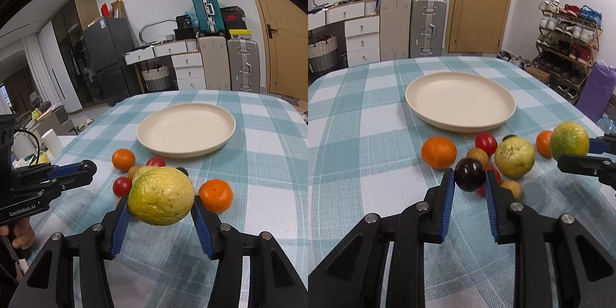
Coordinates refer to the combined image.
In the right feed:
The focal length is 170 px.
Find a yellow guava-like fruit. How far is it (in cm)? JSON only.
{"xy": [514, 156], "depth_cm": 17.4}
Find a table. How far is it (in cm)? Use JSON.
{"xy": [345, 134], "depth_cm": 21.0}
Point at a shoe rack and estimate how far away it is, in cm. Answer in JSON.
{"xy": [568, 37], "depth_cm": 130.6}
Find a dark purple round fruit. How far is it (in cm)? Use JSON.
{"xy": [469, 174], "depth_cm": 11.4}
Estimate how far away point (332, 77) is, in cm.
35.1
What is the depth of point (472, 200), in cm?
17.2
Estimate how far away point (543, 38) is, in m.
1.510
